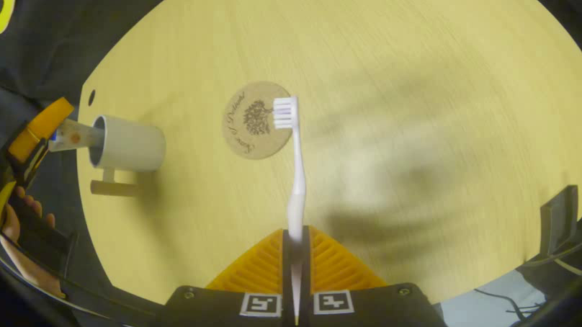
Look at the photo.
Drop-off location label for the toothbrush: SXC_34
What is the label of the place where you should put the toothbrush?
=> SXC_34
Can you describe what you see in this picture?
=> My gripper is holding a toothbrush above a table with a coaster and a mug on it, and another gripper is at the left.
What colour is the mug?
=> The mug is white.
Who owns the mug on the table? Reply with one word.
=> Unknown
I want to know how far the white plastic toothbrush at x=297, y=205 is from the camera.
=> Maybe 5.4 inches.
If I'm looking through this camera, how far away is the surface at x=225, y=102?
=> Estimated at 11.2 inches.
